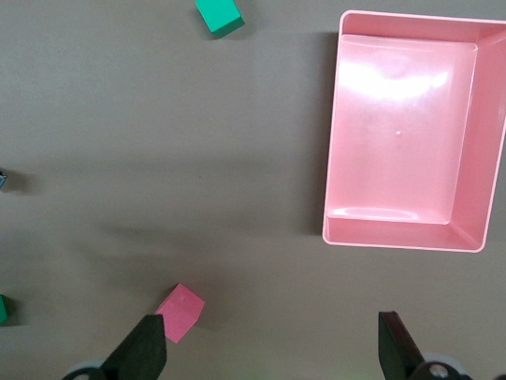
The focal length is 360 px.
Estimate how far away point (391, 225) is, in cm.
61.1
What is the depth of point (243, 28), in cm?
55.9
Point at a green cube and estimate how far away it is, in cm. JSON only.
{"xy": [217, 8], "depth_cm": 50.7}
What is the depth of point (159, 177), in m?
0.612
